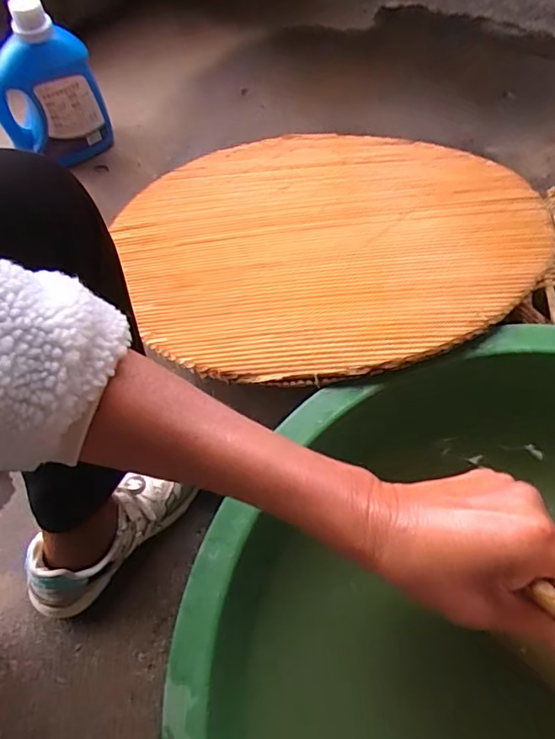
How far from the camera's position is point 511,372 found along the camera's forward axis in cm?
64.9

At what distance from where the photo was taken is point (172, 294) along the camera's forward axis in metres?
0.740

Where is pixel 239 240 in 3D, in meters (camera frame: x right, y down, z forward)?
(-0.056, -0.192, 0.818)

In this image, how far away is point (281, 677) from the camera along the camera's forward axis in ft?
2.228

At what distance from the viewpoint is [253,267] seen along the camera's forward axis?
757 mm

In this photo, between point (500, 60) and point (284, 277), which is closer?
point (284, 277)

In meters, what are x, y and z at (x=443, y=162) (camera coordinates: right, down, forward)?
(0.279, -0.348, 0.934)

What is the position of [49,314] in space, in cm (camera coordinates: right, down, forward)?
(-11.3, -2.7, 27.1)

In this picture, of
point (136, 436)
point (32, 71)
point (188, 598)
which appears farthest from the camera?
point (32, 71)

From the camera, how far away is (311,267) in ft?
2.418

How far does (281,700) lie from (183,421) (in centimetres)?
53.8

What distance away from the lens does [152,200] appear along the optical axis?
93.5 centimetres

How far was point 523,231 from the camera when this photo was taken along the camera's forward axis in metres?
0.751

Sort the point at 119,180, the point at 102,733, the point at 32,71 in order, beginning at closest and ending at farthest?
the point at 102,733 < the point at 32,71 < the point at 119,180

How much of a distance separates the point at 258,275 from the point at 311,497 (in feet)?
1.641

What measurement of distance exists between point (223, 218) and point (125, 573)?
21.10 inches

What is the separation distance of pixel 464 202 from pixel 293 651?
0.662 m

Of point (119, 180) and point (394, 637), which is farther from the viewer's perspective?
point (119, 180)

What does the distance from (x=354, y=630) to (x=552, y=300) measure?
0.558m

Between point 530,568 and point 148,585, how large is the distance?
0.539m

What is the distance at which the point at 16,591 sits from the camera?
67.5 cm

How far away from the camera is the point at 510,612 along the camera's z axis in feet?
0.884

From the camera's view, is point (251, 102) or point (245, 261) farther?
point (251, 102)
